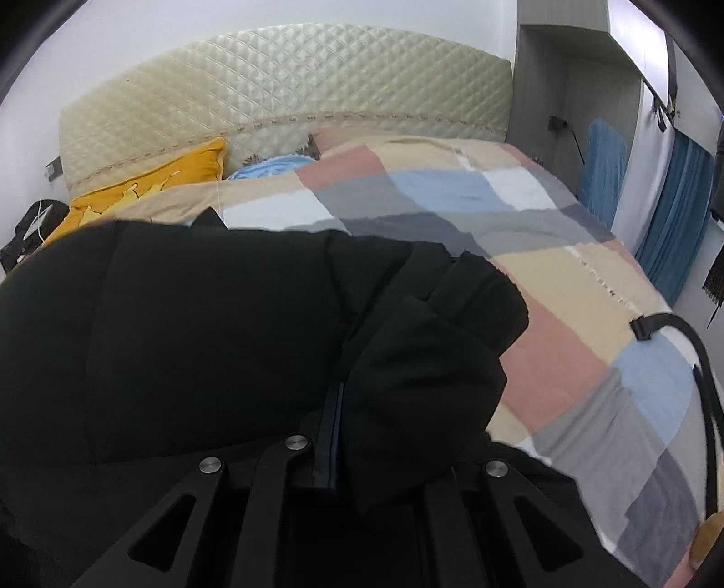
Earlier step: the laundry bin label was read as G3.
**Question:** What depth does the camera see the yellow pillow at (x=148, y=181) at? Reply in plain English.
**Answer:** 52.9 centimeters, roughly.

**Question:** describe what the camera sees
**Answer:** Black fabric fills the foreground by the gripper, with a bed behind it that has a patchwork-style cover, a yellow-orange pillow and a cream padded headboard, plus blue cloth hanging on the right.

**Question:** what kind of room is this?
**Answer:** It looks like a bedroom.

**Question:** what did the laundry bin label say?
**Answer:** The laundry bin label was read as G3.

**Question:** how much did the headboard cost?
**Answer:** Can't tell from a photo.

